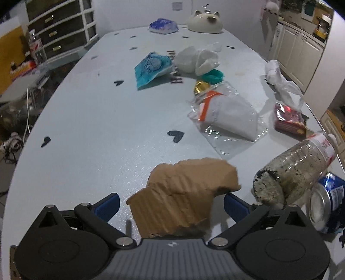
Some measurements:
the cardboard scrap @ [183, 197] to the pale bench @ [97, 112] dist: 248 millimetres
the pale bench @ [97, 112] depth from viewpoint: 284 millimetres
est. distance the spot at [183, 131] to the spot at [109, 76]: 270 millimetres
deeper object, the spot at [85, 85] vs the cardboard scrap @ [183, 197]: The spot at [85, 85]
